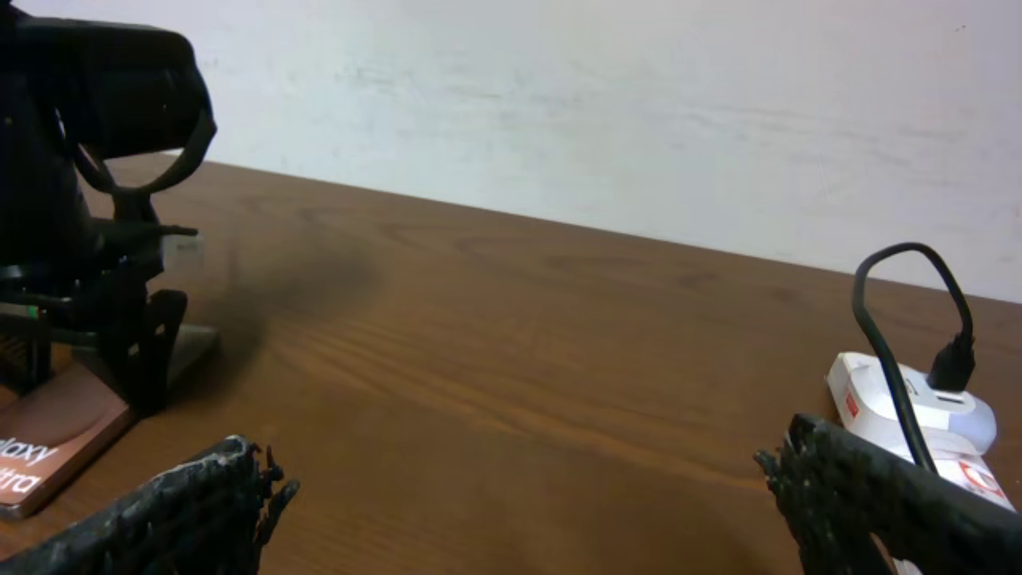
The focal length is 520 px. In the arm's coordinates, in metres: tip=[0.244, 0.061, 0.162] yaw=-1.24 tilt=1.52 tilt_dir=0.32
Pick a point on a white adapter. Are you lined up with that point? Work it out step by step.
White adapter: pixel (955, 420)
Where the gripper would land if lowered straight down: below the picture
Offset right in the picture ~ 0.247 m
Offset up in the picture ~ 0.143 m
Picture right, in the arm's axes = (cos(yaw), sin(yaw)) = (cos(-1.24), sin(-1.24)) = (0.325, -0.946)
Picture up, in the arm's axes = (-sin(yaw), cos(yaw)) = (0.946, 0.325)
Move = offset right * picture right + offset up * picture up = 0.247 * (0.325, -0.946) + 0.143 * (0.946, 0.325) = (0.216, -0.187) m
Target = tip + move = (0.244, 0.061) + (0.216, -0.187) = (0.460, -0.126) m
Length of the move = sqrt(0.216**2 + (-0.187)**2) = 0.286 m
Lined up (within 0.02 m)? 0.286 >= 0.02, so no
